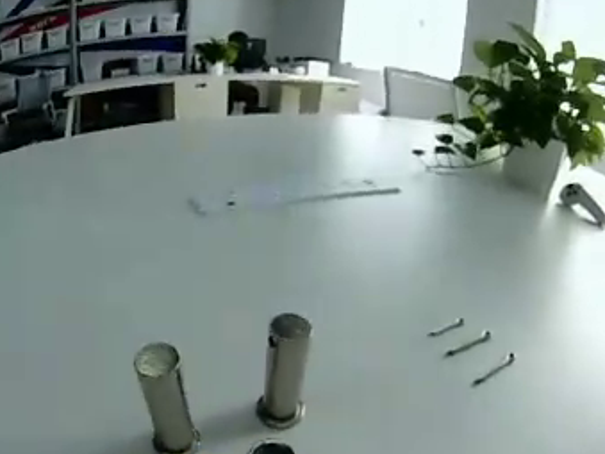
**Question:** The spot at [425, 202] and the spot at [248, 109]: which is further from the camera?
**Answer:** The spot at [248, 109].

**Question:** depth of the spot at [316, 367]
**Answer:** 22.6 cm.

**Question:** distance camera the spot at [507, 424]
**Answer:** 19.3 cm.

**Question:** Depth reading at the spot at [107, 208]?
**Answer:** 41.3 cm.

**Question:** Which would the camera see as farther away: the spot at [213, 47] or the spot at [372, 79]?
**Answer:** The spot at [372, 79].

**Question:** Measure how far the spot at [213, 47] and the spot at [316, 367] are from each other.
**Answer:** 323.0 cm.

